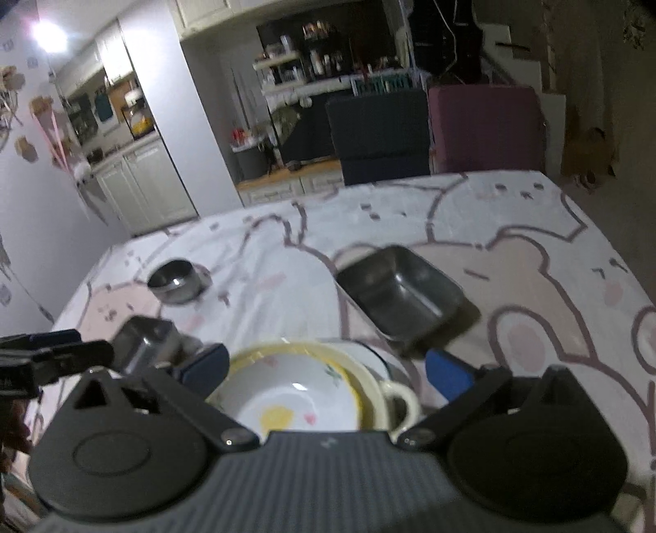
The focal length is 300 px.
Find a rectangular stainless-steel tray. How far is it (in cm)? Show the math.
Pixel: (406, 297)
Edges: (369, 317), (429, 264)
Span in the image = √((429 - 369)² + (317 - 264)²) = 80 px
Physical span ≈ 9.8 cm
Depth = focal length × physical span / span in the image = 300 × 9.8 / 80 = 36.8 cm
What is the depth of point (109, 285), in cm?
59.8
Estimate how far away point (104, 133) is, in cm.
221.1
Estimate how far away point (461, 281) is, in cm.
36.9
